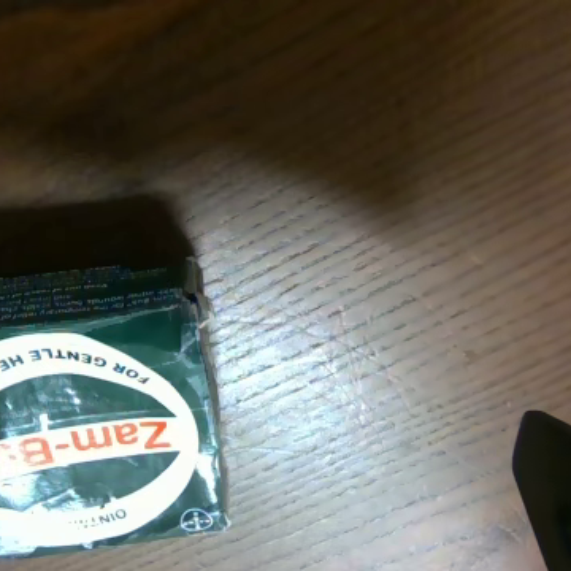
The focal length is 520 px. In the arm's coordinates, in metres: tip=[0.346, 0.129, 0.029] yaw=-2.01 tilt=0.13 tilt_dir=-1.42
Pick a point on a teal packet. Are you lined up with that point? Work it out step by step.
Teal packet: at (46, 364)
Where the gripper would land: (222, 368)
Gap right in the picture ≈ -0.035 m
Gap up in the picture ≈ 0.017 m
Picture right, in the arm's axes = (cos(yaw), sin(yaw)) = (cos(-2.01), sin(-2.01)) = (-0.425, -0.905)
Picture up, in the arm's axes = (-sin(yaw), cos(yaw)) = (0.905, -0.425)
Move = gap right × picture right + gap up × picture up = -0.035 × (-0.425, -0.905) + 0.017 × (0.905, -0.425) = (0.030, 0.024) m
New position = tip + move = (0.346, 0.129) + (0.030, 0.024) = (0.376, 0.153) m
Distance to move = √(0.030² + 0.024²) = 0.038 m
Lined up (within 0.02 m)? 0.038 ≥ 0.02, so no
